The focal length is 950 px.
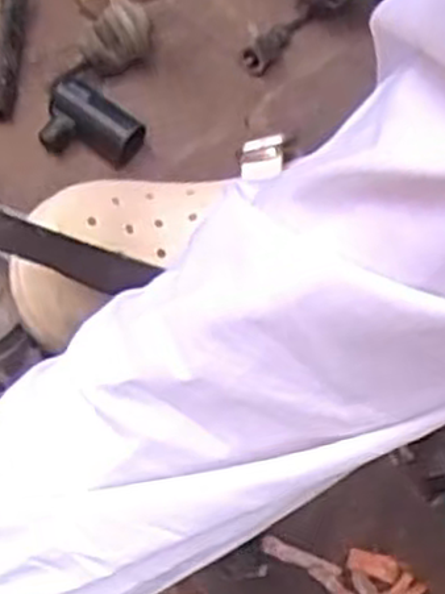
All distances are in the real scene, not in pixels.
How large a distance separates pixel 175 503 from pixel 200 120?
0.410m

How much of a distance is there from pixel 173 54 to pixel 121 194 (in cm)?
19.3

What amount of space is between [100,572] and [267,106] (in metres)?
0.427

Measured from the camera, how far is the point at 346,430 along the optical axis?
0.261 metres

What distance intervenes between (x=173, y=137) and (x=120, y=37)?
0.074 metres

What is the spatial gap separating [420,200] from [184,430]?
0.097 metres

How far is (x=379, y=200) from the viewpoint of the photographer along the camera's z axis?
224mm

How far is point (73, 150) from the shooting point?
0.629 metres

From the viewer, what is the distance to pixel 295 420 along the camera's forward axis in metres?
0.260

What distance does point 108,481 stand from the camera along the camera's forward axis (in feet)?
0.920

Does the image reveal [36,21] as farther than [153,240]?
Yes

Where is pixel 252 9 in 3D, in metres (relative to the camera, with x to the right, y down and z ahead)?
(0.019, -0.201, 0.706)

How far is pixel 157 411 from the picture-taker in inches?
10.63

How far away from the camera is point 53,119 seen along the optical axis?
24.41 inches

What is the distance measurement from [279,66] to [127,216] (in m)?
0.223

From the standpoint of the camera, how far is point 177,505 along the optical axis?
275 millimetres

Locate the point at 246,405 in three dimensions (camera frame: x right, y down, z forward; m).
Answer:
(0.007, 0.030, 0.259)

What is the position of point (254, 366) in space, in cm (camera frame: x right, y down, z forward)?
(0.8, 1.8, 25.0)

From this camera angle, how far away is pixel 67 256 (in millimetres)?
444
